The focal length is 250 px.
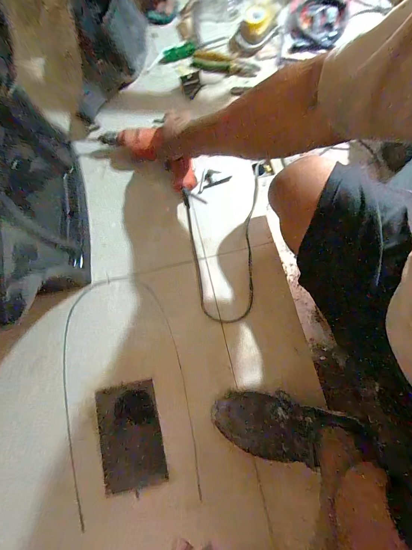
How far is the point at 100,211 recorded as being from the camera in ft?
2.007

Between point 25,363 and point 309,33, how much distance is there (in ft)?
3.654

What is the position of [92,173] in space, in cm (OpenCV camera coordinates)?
(-28.5, -25.6, 62.6)

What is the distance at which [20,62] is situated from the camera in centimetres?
55.0

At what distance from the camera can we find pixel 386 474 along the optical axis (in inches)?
13.45

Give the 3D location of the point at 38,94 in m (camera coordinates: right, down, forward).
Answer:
(-0.415, -0.448, 0.617)

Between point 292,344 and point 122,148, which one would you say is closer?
point 292,344

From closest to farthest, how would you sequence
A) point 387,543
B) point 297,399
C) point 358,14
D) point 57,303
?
1. point 387,543
2. point 297,399
3. point 57,303
4. point 358,14

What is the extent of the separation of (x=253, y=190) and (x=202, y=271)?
0.244 m

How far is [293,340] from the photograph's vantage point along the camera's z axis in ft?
1.693

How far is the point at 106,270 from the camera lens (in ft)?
1.915

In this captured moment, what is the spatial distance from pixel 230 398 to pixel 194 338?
14.1cm

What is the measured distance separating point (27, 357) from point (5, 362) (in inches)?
1.49

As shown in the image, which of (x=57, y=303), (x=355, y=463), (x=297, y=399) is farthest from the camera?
(x=57, y=303)

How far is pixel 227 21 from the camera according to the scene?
758 mm

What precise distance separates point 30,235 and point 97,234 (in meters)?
0.133

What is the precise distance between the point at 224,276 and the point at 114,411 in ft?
1.209

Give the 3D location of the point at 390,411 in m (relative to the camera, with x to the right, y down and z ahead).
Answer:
(0.279, 0.207, 0.377)

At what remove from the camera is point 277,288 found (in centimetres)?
56.3

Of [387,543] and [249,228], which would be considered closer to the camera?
[387,543]

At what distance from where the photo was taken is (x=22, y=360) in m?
0.534

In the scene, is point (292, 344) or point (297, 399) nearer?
point (297, 399)

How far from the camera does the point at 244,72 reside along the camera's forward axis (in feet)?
2.312
